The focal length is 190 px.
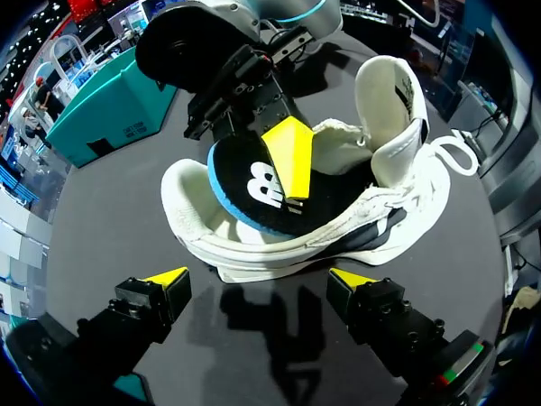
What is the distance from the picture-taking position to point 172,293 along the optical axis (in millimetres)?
77

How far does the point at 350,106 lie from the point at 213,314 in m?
0.36

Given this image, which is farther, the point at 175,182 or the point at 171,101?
the point at 171,101

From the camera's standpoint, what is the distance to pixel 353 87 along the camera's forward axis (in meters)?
0.31

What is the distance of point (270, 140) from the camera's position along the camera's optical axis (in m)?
0.10

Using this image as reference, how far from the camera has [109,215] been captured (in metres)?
0.23

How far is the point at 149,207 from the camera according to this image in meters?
0.23

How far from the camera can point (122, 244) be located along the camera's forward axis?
0.666 ft

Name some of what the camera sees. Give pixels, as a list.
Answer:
- insole (246, 181)

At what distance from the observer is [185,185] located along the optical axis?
0.10 m

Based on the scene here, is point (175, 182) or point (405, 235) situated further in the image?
point (405, 235)

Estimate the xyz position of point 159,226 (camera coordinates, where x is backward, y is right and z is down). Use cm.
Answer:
(-21.1, -14.1, 3.0)

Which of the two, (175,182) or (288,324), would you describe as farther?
(288,324)

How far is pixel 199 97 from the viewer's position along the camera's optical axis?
0.13m

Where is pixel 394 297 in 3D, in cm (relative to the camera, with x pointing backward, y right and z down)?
(-5.9, 5.1, 3.9)

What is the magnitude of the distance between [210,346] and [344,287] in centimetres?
16.0

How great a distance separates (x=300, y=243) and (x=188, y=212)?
0.06m

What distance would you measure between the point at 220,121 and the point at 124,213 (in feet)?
0.70
